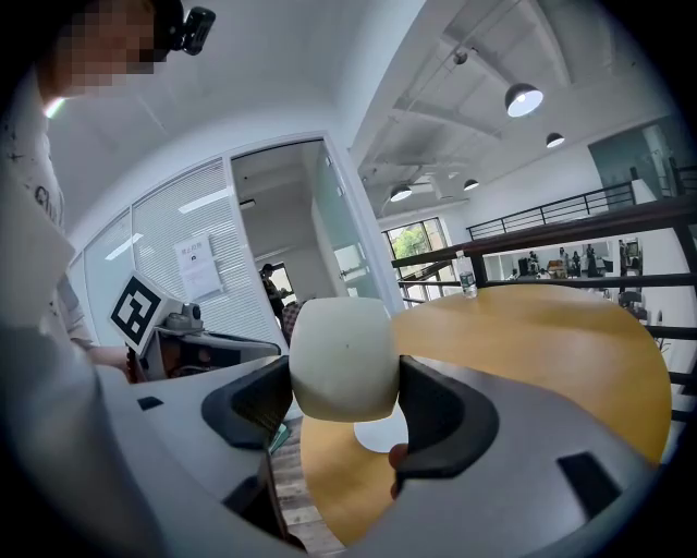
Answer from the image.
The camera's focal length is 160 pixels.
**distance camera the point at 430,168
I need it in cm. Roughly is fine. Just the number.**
341

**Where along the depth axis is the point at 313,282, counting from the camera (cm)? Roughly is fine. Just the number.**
415

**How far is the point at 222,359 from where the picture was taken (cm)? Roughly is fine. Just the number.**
13

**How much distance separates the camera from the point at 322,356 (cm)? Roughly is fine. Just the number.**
7

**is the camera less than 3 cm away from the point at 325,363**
No

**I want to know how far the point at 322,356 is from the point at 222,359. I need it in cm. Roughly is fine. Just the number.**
13

